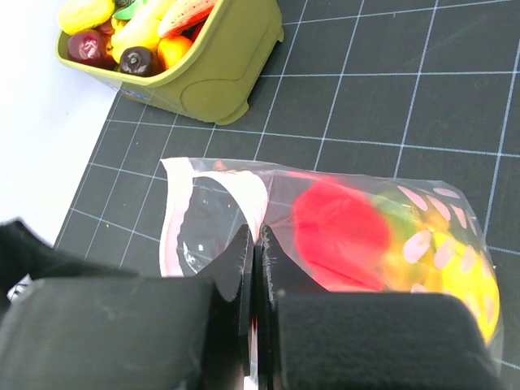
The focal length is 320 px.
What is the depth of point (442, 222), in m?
0.353
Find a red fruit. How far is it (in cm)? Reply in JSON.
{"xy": [89, 46], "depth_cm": 54.5}
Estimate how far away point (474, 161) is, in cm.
36.6
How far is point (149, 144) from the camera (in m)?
0.635
